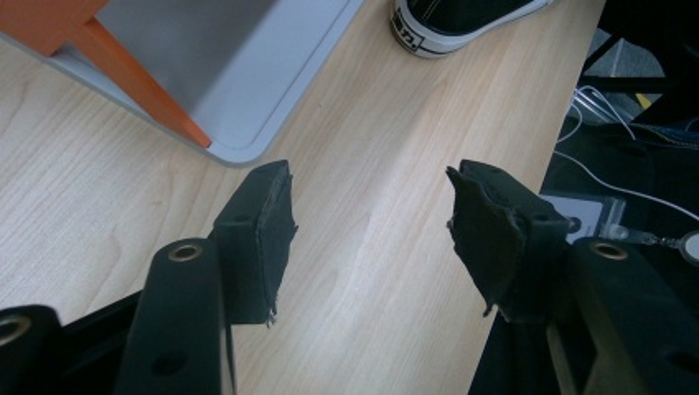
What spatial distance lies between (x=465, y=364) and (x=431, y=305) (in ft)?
0.161

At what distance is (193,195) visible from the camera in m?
0.233

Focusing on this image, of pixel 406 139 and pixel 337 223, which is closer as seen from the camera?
pixel 337 223

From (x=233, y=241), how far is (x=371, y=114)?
0.223 metres

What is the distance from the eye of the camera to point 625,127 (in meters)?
0.382

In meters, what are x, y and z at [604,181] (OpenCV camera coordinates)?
(0.242, -0.015, 0.338)

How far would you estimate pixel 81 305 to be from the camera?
202 mm

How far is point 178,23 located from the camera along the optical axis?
25.1cm

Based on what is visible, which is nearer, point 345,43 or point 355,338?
point 355,338

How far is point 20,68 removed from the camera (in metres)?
0.221

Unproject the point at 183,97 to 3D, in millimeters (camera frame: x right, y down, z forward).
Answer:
(-112, -67, 240)

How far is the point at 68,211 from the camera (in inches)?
8.30

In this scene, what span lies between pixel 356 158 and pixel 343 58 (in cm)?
8.6

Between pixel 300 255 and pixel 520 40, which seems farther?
pixel 520 40

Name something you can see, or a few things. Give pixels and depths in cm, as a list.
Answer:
- white stand (249,74): 25.6 cm

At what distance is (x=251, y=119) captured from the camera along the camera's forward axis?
249mm

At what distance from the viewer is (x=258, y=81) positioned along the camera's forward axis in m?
0.257

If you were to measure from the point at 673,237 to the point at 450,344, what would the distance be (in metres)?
0.209
